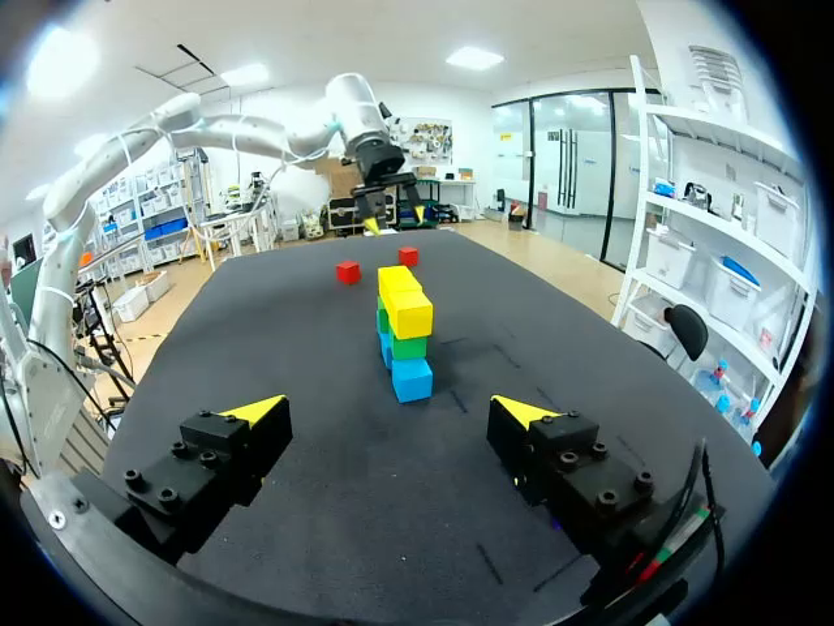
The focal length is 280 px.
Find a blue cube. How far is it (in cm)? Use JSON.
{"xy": [412, 377], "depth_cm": 23.0}
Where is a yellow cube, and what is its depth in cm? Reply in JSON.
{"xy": [409, 309], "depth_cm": 21.8}
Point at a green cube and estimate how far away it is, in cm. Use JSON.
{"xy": [404, 348], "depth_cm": 24.3}
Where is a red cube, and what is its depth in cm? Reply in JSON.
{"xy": [348, 273], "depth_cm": 47.5}
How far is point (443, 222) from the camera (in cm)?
438.0
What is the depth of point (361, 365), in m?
0.288
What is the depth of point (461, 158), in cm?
433.1
